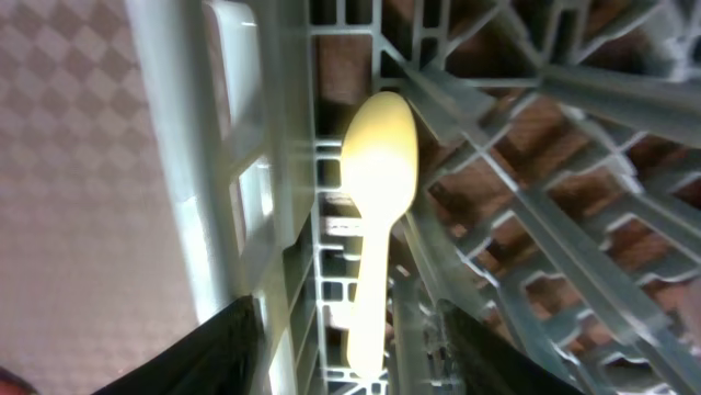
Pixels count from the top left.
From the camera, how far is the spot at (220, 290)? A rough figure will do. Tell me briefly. 8 centimeters from the camera.
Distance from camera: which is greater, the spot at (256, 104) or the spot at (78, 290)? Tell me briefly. The farther one is the spot at (78, 290).
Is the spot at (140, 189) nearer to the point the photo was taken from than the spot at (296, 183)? no
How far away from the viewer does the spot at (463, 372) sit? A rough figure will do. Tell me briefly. Roughly 8 centimeters from the viewpoint.
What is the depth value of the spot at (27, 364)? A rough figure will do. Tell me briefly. 25 centimeters.
